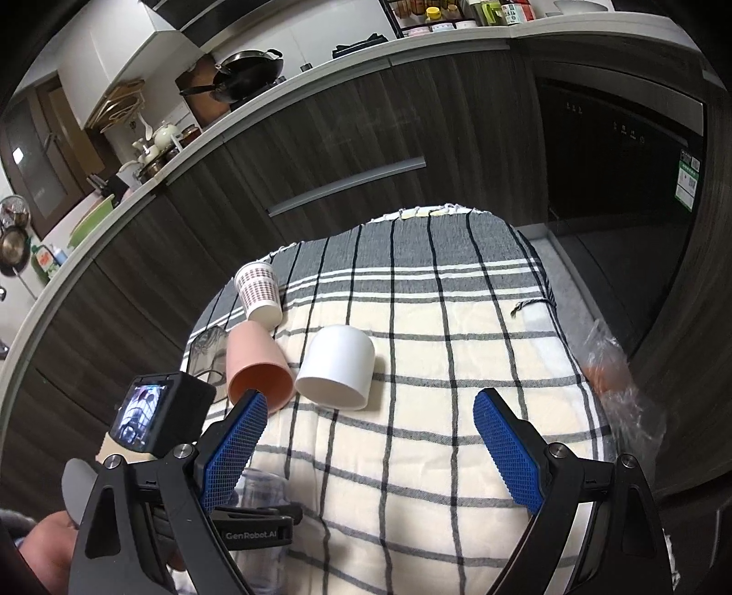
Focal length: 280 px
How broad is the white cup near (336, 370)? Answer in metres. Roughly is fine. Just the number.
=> 0.06
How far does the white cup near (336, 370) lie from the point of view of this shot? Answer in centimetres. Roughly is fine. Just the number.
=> 23
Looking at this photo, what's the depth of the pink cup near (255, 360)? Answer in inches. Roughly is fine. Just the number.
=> 10
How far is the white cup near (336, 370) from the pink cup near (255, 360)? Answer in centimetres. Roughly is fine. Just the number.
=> 9
